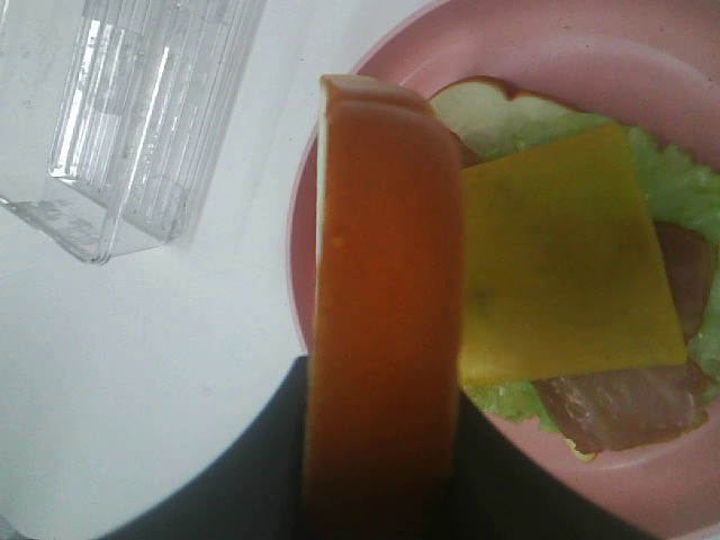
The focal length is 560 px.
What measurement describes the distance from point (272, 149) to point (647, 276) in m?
0.179

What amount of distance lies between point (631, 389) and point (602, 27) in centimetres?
12.9

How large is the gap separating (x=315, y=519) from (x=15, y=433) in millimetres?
409

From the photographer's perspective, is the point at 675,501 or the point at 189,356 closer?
the point at 675,501

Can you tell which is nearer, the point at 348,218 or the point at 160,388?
the point at 348,218

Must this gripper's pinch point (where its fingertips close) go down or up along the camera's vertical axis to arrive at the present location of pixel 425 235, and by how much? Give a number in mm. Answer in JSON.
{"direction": "up", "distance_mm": 33}

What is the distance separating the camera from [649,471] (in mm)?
208

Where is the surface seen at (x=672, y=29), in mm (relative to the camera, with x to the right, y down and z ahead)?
(107, -75, 195)

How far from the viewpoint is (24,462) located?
1.291 feet

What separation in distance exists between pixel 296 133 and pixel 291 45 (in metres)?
0.042

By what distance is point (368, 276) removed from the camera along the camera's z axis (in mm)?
74

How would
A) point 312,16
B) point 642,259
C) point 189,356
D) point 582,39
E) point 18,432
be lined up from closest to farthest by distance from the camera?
1. point 642,259
2. point 582,39
3. point 312,16
4. point 189,356
5. point 18,432

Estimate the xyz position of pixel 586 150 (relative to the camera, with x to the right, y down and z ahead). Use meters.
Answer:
(0.074, -0.033, 0.186)

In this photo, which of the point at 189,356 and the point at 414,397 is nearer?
the point at 414,397

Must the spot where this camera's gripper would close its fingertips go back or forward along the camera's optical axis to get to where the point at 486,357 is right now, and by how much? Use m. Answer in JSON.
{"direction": "forward", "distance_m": 0.083}

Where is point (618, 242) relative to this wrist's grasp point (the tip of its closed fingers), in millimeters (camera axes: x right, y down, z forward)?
(82, -34, 60)

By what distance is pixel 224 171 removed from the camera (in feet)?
0.972

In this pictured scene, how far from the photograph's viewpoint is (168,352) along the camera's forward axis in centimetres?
32.3

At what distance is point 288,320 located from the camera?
0.931 feet

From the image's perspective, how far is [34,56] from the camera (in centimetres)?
35.2

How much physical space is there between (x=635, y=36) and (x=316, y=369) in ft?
0.619

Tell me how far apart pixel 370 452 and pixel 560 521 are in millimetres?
24

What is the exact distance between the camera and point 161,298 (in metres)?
0.323

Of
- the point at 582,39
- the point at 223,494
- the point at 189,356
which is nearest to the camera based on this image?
the point at 223,494

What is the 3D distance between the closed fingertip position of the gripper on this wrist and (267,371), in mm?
181

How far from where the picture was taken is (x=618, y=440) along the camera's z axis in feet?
0.630

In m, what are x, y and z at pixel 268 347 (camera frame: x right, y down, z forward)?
(-0.048, 0.050, 0.291)
